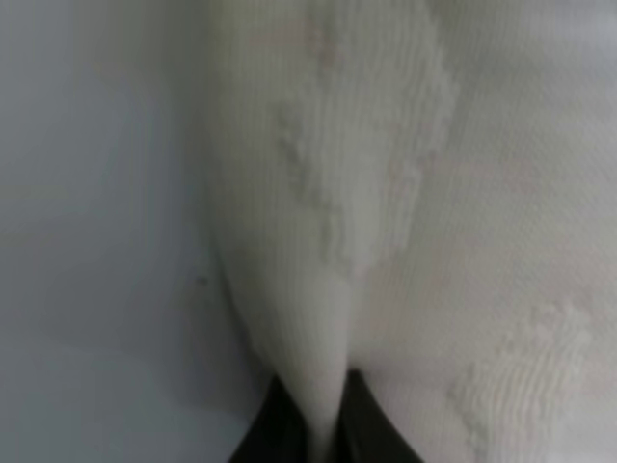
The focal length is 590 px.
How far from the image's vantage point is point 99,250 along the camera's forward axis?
0.11 meters

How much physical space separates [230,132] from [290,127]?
0.01m

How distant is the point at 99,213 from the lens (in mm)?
111

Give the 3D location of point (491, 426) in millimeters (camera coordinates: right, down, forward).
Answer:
(36, 39, 119)

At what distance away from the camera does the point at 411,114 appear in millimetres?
103

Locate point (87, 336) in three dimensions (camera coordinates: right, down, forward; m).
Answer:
(-0.045, 0.021, 0.120)

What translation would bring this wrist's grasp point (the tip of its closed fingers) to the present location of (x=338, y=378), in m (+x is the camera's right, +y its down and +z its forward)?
(0.003, -0.004, -0.014)

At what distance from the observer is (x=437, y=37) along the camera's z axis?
0.10m

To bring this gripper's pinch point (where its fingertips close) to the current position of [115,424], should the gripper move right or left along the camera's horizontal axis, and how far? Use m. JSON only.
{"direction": "left", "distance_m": 0.044}

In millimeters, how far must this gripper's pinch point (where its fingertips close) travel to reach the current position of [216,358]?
23

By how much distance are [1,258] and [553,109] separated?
0.349ft

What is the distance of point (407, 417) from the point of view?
0.389 ft

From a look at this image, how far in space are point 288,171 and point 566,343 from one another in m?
0.06

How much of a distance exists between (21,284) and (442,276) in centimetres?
8.1

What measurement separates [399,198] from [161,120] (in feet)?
0.15

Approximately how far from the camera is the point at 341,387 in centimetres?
10.4

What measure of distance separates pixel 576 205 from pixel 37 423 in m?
0.12

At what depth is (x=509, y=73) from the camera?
0.339ft

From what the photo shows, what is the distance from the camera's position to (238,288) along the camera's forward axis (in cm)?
11.3

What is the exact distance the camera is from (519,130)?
0.11 meters

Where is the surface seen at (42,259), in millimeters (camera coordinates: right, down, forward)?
(-51, 5, 114)
